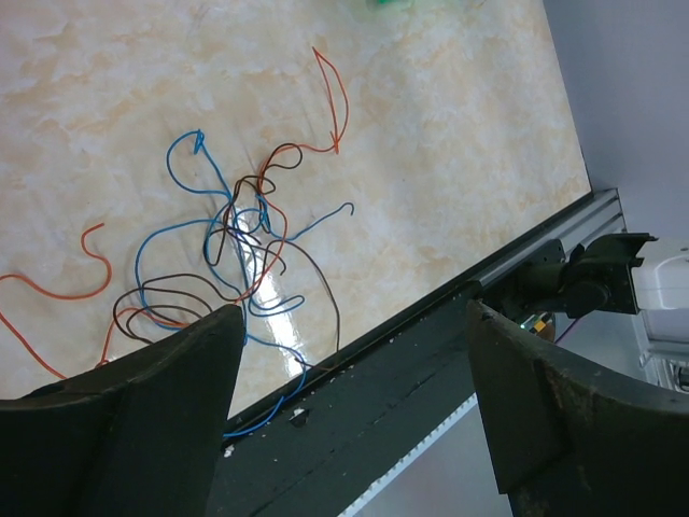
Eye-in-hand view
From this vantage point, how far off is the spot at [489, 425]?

About 12.1 cm.

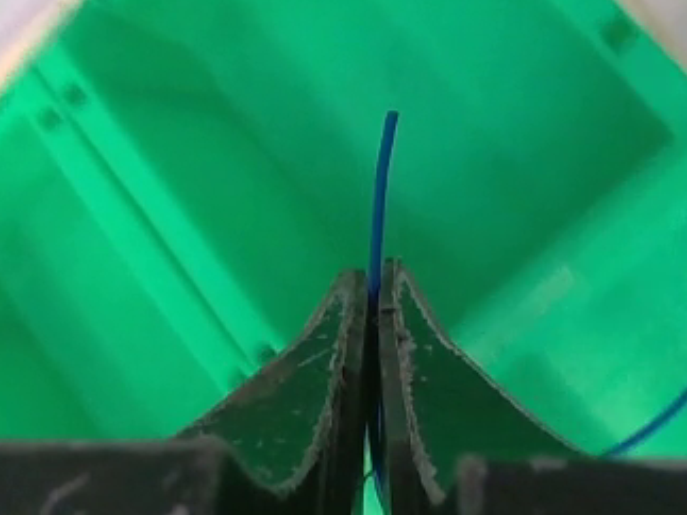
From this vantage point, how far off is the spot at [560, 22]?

About 17.9 cm.

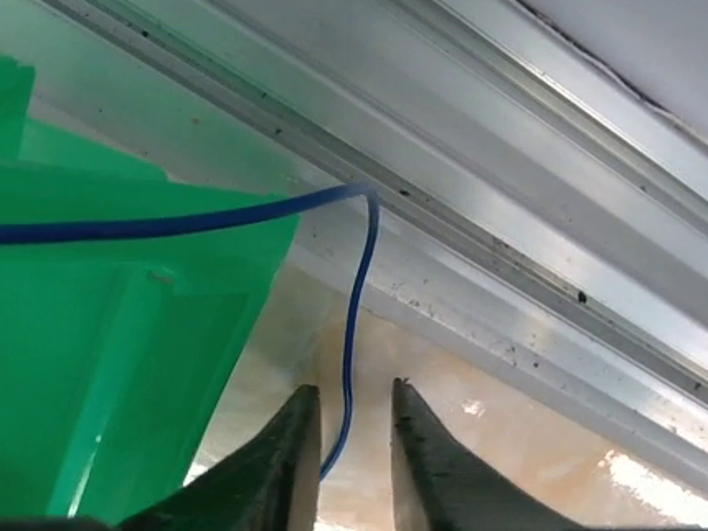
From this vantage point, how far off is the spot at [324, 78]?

About 13.7 cm.

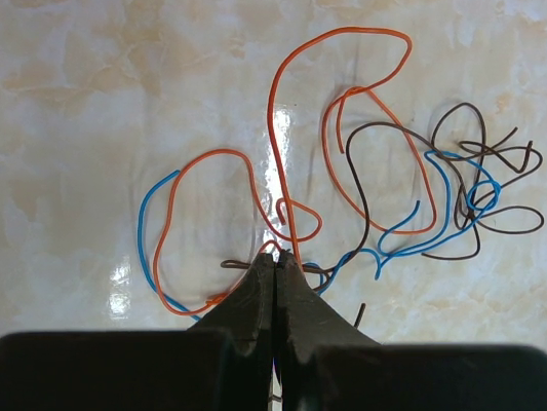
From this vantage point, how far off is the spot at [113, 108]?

About 18.0 cm.

